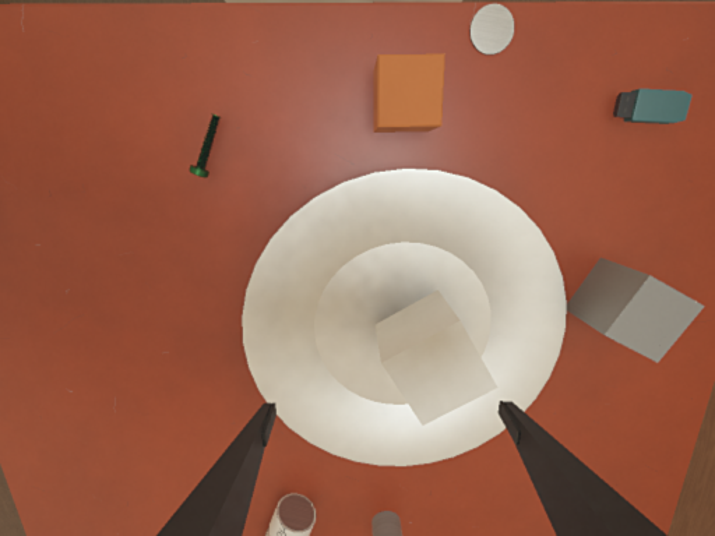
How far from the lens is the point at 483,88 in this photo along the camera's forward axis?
0.22 m

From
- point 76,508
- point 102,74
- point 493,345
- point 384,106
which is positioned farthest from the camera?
point 76,508

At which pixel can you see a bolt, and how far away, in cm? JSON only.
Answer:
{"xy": [205, 150], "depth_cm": 21.6}

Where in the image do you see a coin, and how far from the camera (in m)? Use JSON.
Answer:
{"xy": [492, 30], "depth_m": 0.207}

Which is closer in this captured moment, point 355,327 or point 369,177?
point 369,177

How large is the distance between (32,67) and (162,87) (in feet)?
0.24

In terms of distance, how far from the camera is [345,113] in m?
0.22

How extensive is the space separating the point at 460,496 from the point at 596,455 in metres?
0.12

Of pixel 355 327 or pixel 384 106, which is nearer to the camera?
pixel 384 106

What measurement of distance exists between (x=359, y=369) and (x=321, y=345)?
3.4 centimetres

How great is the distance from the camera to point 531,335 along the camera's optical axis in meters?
0.25

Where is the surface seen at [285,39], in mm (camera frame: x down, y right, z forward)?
(-133, -42, 207)

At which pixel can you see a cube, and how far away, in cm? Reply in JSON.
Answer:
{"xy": [633, 309], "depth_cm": 21.4}

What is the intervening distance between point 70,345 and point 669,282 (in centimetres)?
43.6

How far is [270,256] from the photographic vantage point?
22.8cm

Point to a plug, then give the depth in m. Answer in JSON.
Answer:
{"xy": [652, 106], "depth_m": 0.215}

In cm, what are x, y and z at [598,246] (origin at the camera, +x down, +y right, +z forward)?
(-1.5, 16.8, 24.8)

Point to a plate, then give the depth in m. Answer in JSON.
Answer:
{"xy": [381, 272], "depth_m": 0.244}

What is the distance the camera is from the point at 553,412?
0.936 ft

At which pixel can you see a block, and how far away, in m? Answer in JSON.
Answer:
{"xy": [432, 358], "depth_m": 0.206}

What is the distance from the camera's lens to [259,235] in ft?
0.78

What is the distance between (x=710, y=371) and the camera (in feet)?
0.91

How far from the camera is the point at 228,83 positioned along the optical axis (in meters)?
0.21
